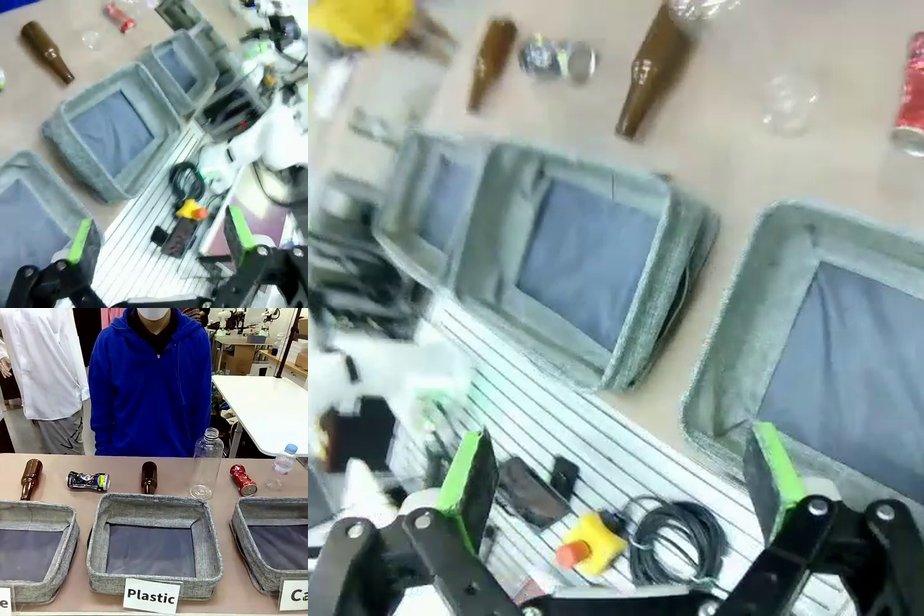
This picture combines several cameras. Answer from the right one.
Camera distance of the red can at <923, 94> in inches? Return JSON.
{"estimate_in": 12.8}
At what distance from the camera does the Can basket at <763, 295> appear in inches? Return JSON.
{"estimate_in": 16.6}
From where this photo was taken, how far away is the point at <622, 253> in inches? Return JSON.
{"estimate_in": 21.2}
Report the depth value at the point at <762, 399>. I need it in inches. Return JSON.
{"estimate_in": 16.6}
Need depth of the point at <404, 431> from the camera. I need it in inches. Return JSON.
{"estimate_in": 40.3}
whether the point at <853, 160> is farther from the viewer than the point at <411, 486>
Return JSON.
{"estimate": false}
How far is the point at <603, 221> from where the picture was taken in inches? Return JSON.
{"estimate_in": 22.1}
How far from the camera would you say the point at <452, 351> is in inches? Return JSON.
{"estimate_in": 37.3}
